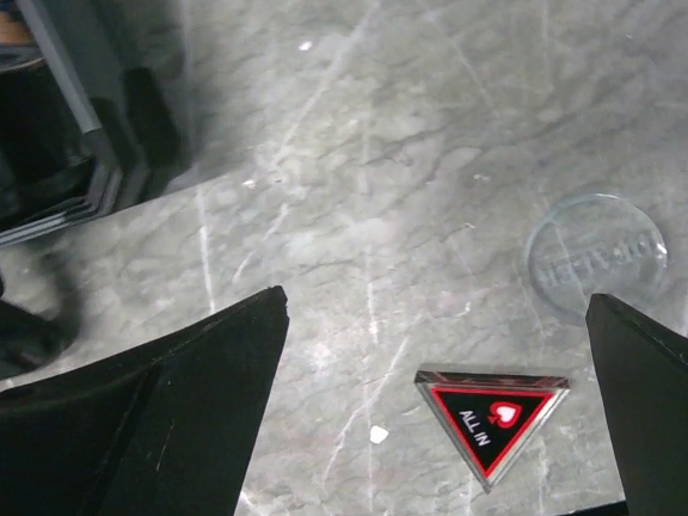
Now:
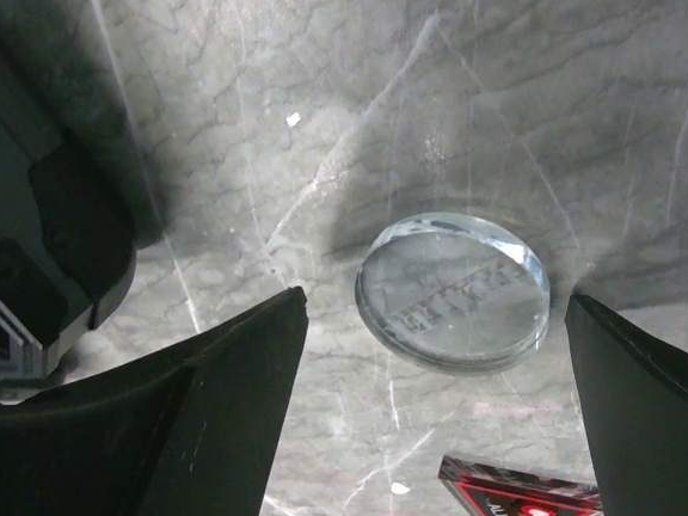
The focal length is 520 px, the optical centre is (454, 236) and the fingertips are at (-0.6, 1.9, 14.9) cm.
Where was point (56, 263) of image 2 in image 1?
[134, 131]
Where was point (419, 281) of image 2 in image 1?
[393, 159]
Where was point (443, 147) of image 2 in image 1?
[403, 52]
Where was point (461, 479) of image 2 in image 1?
[435, 382]
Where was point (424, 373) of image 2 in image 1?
[397, 267]
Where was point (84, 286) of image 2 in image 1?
[148, 156]
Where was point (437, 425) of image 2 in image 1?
[410, 331]
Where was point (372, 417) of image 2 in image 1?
[353, 335]
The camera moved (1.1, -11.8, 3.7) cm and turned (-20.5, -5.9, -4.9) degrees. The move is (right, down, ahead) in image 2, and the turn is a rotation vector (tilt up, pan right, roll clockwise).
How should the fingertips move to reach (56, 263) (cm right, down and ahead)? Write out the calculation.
Same point in image 1: (134, 131)
Lens distortion: small
Corrected for the turn = (134, 131) rotated by (20.5, 5.9, 4.9) degrees = (180, -103)
Disparity in y = -103 − 263 = -366 px
Pixels from centre = -103 − 236 = -339 px
Depth = (focal length × move down − pixels from centre × move ahead) / disparity = (520 × (-11.8) − (-339) × 3.7) / (-366) = (-6136 − (-1254.3)) / (-366) = -4881.7 / (-366) = 13.3 cm
Right of the camera = (x − centre x) × depth / focal length = (56 − 454) × 13.3 / 520 = -10.2 cm
Down from the camera = (y − centre y) × depth / focal length = (263 − 236) × 13.3 / 520 = 0.7 cm
From the fingertips = (right, down, depth) − fingertips = (-10.2, 0.7, 13.3) − (-0.6, 1.9, 14.9) = (-9.6, -1.2, -1.6) cm
Would closing now pinch that exact spot? no
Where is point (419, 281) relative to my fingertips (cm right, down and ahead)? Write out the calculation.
Same point in image 1: (393, 159)
Lens distortion: small
Corrected for the turn = (393, 159) rotated by (20.5, 5.9, 4.9) degrees = (459, -53)
Disparity in y = -53 − 281 = -334 px
Pixels from centre = -53 − 236 = -289 px
Depth = (focal length × move down − pixels from centre × move ahead) / disparity = (520 × (-11.8) − (-289) × 3.7) / (-334) = (-6136 − (-1069.3)) / (-334) = -5066.7 / (-334) = 15.2 cm
Right of the camera = (x − centre x) × depth / focal length = (419 − 454) × 15.2 / 520 = -1.0 cm
Down from the camera = (y − centre y) × depth / focal length = (281 − 236) × 15.2 / 520 = 1.3 cm
From the fingertips = (right, down, depth) − fingertips = (-1.0, 1.3, 15.2) − (-0.6, 1.9, 14.9) = (-0.4, -0.6, 0.3) cm
Would closing now pinch that exact spot? maybe
